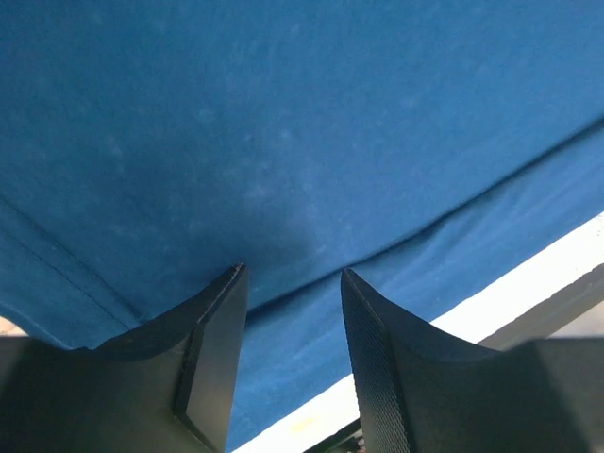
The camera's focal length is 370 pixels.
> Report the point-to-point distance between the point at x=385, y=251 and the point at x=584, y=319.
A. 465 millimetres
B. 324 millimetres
A. 465 millimetres
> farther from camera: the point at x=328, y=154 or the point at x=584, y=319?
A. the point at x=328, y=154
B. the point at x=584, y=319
B. the point at x=584, y=319
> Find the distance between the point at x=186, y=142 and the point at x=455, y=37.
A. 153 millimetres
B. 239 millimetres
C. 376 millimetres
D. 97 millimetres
D. 97 millimetres
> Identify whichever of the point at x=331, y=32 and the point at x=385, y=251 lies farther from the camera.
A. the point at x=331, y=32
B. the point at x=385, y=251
B. the point at x=385, y=251
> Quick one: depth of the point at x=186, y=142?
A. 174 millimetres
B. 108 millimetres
B. 108 millimetres
